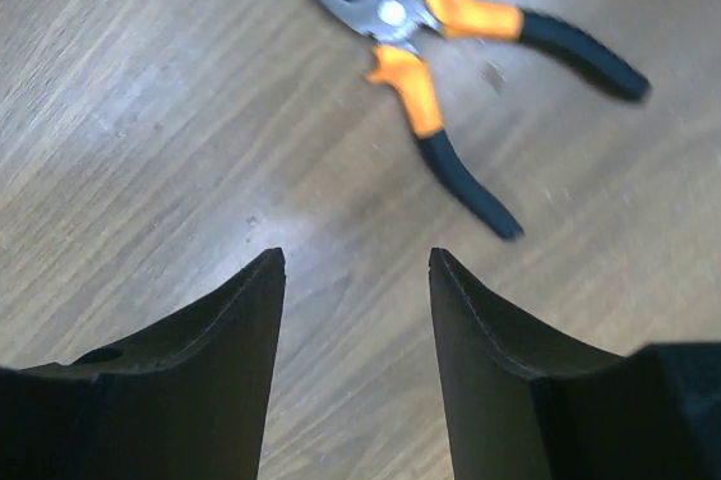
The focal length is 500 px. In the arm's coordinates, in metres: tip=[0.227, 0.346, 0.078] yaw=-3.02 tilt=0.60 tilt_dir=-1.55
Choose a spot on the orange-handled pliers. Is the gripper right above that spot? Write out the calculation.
Orange-handled pliers: pixel (391, 7)
Going straight down, the gripper lands at: (351, 202)
Error right in the picture ≈ 0.015 m
Error up in the picture ≈ 0.075 m
Picture right, in the arm's axes = (cos(yaw), sin(yaw)) = (cos(-3.02), sin(-3.02)) = (-0.993, -0.121)
Picture up, in the arm's axes = (-sin(yaw), cos(yaw)) = (0.121, -0.993)
Move = error right × picture right + error up × picture up = 0.015 × (-0.993, -0.121) + 0.075 × (0.121, -0.993) = (-0.006, -0.076) m
Target = tip + move = (0.227, 0.346) + (-0.006, -0.076) = (0.221, 0.270) m
Distance to move = √((-0.006)² + (-0.076)²) = 0.076 m
Lined up (within 0.02 m)? 0.076 ≥ 0.02, so no
